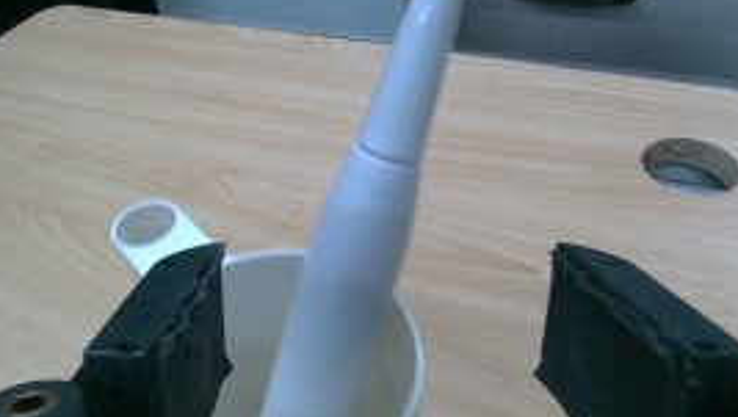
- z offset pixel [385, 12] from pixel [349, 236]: 1272 mm.
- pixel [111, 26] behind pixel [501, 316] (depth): 248 mm.
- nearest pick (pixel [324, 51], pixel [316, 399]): Pixel [316, 399].
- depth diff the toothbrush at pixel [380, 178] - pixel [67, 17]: -407 mm.
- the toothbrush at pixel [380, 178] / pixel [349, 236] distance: 15 mm.
